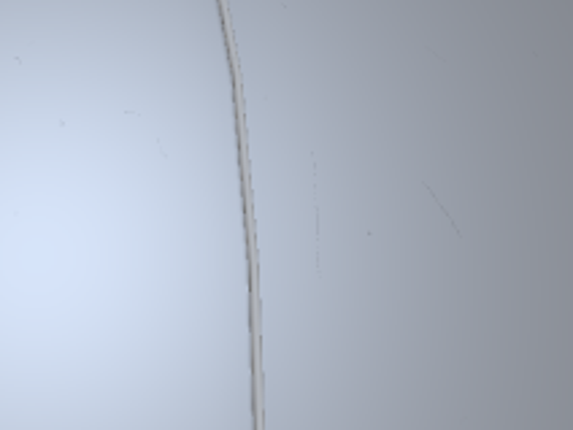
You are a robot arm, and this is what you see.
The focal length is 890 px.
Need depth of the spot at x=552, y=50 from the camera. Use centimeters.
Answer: 32.5
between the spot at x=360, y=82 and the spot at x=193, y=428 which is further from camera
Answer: spot at x=360, y=82
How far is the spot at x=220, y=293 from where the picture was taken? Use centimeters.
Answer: 26.5
